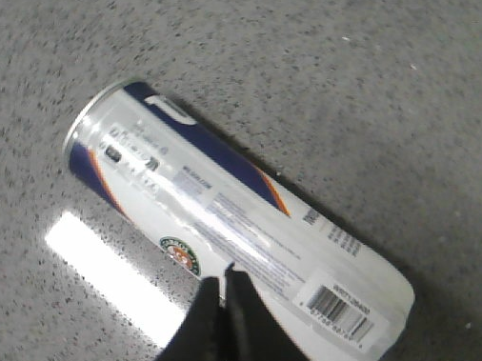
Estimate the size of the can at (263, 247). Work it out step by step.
Real size ≈ 20.5 cm
Endpoints: (81, 113), (392, 343)
Apparent size = √((392 - 81)² + (343 - 113)²) = 387 px
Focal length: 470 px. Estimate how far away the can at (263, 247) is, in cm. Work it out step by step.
Depth = focal length · real size / apparent size = 470 · 20.5 / 387 = 24.9 cm
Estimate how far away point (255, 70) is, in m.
0.340
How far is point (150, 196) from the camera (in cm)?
25.6
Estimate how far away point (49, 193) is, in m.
0.336
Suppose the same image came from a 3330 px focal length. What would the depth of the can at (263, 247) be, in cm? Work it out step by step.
Depth = focal length · real size / apparent size = 3330 · 20.5 / 387 = 176.4 cm
